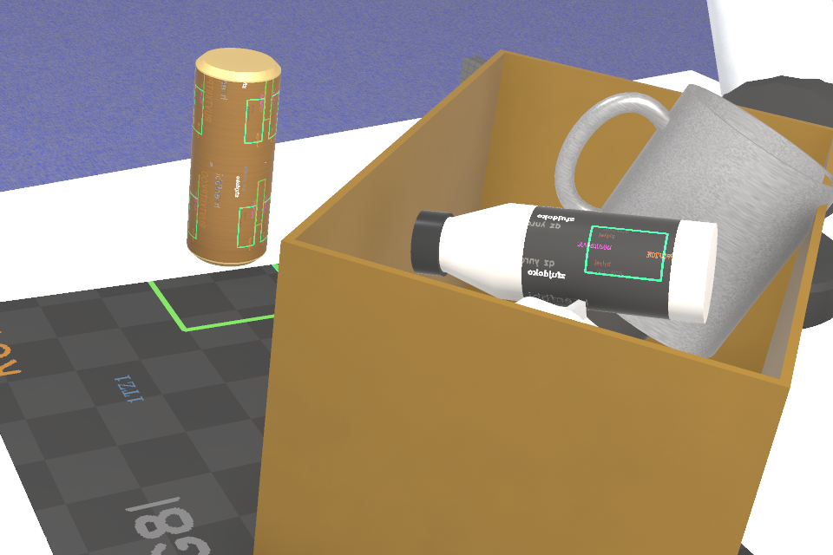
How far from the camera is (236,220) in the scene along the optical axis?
81.9cm

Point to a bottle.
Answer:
(574,257)

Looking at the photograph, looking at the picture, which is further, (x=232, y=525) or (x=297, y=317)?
(x=232, y=525)

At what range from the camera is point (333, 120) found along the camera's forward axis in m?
2.950

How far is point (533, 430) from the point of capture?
1.638 ft

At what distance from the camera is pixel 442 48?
11.587 ft

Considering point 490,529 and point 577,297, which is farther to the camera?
point 577,297

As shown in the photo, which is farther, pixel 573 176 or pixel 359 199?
pixel 573 176

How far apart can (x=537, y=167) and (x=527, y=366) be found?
1.007 feet

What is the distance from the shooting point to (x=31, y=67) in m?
3.005

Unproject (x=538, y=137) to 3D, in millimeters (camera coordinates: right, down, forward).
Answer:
(73, -84, 769)

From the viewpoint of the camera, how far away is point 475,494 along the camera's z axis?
522 mm

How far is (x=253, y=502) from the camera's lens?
62.7 centimetres

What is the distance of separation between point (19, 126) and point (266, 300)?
6.758ft

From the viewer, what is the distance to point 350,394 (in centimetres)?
52.3

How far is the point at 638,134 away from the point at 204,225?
0.281m

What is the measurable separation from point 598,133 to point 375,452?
0.300 m

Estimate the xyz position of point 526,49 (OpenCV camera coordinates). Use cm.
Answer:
(31.0, -64.3, 361.6)

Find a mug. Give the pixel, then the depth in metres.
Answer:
(709,189), 0.599 metres
